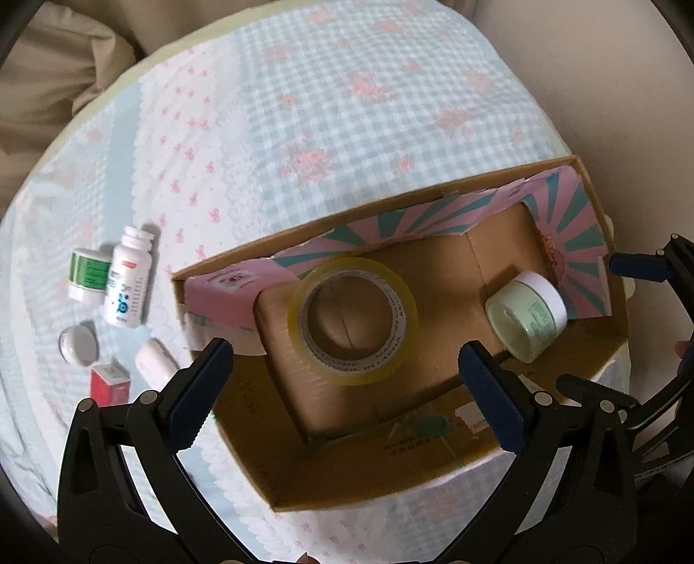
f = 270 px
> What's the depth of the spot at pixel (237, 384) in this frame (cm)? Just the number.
16.2
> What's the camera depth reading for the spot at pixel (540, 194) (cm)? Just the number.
20.0
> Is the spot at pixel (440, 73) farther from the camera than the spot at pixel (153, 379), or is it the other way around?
spot at pixel (440, 73)
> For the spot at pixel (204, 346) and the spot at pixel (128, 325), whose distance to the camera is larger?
spot at pixel (128, 325)
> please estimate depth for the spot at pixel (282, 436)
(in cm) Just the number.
17.9
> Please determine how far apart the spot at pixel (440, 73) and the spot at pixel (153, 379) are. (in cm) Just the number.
50.1
